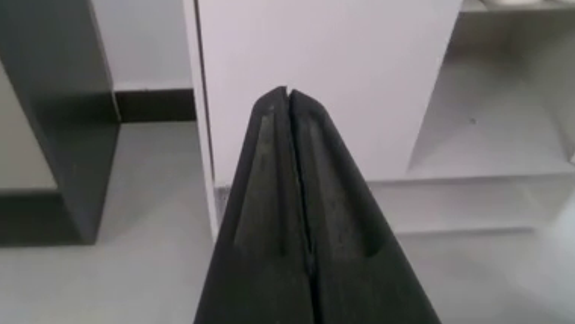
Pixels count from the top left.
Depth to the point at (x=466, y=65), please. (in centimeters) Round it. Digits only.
81

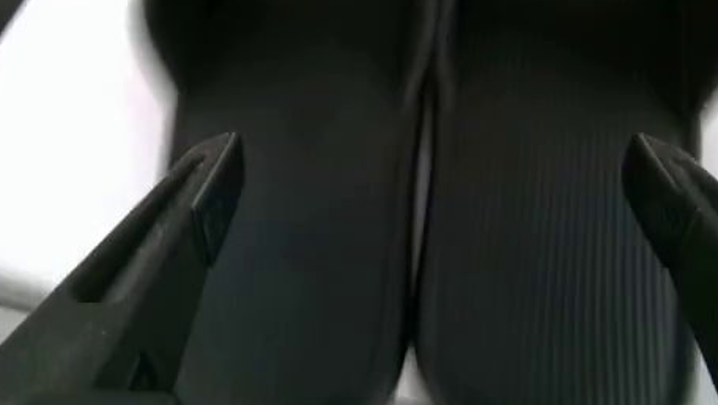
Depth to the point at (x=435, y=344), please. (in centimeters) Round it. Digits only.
14

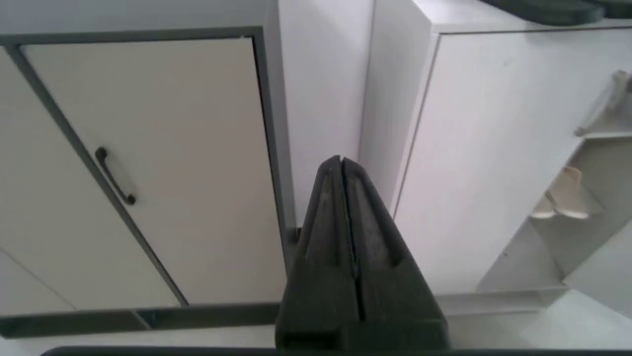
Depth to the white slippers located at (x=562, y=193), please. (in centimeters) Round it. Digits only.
70

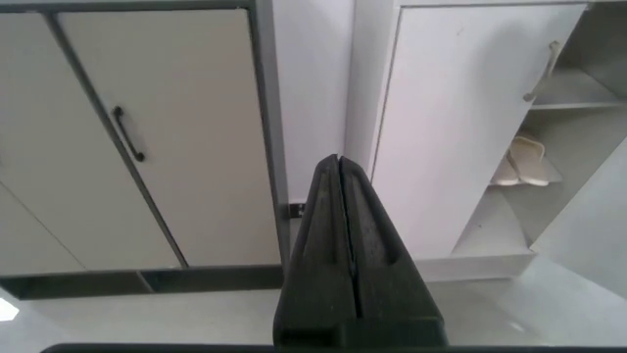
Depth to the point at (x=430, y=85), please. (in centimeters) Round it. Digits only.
49

